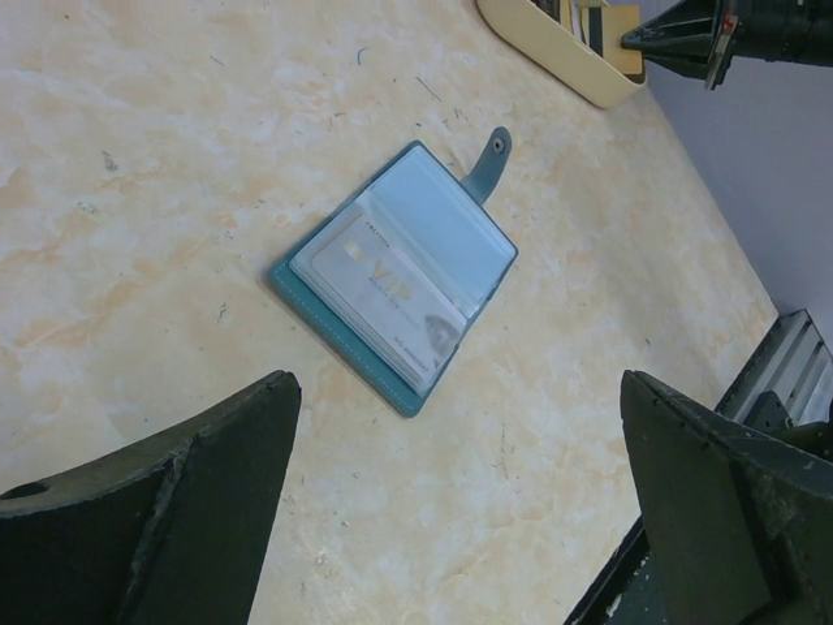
Counting only the direction the gripper points, the beige tray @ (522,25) is ahead of the jaw tips by 409 millimeters.
The horizontal offset in the image from the tool tip to the beige tray is 54 millimeters to the right.
The pale credit card lies roughly 158 millimeters from the fingertips.
